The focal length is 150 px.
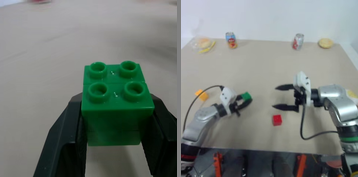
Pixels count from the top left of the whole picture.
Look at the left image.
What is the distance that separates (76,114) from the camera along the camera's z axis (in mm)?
67

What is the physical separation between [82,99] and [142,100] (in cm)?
2.8

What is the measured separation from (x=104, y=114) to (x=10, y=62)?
0.721 feet

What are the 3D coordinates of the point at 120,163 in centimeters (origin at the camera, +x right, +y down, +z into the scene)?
(1.9, 4.6, 8.7)

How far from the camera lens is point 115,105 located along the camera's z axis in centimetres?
6.5

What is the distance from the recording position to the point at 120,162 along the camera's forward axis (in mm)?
87

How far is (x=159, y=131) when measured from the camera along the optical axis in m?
0.06

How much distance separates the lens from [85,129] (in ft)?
0.24

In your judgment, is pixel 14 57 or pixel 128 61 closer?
pixel 128 61

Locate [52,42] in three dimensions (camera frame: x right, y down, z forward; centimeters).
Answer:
(-6.7, -8.6, 27.7)

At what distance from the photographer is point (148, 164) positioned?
70mm

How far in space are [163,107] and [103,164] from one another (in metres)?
0.05

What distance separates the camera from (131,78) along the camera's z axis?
76mm

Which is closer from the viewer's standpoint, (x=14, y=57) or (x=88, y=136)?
(x=88, y=136)

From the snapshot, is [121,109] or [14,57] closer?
[121,109]

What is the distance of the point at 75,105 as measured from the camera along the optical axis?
0.238 ft
